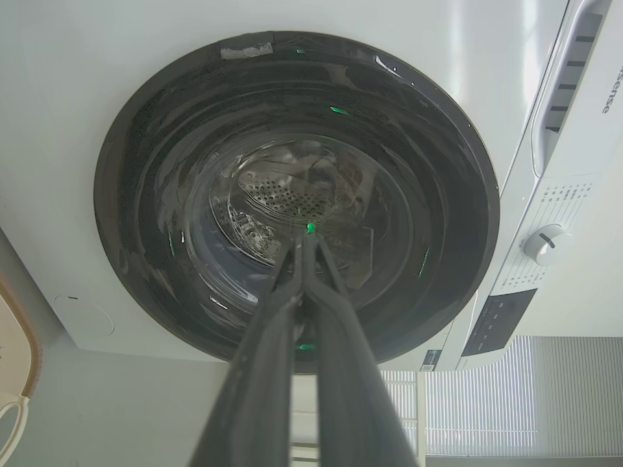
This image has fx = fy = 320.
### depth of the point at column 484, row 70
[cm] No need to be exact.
About 31 cm

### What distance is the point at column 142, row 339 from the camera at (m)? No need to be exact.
About 0.58 m

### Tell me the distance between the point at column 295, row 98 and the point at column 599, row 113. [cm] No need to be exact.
About 35 cm

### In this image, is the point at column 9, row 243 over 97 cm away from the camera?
No

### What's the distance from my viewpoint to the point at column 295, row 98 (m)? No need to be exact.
About 0.31 m

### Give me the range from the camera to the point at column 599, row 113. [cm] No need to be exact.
About 35 cm

